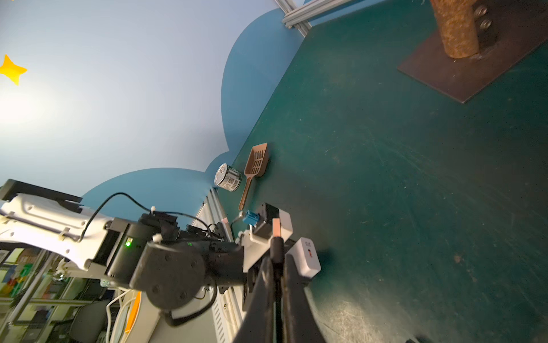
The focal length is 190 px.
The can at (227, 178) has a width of 9.1 centimetres.
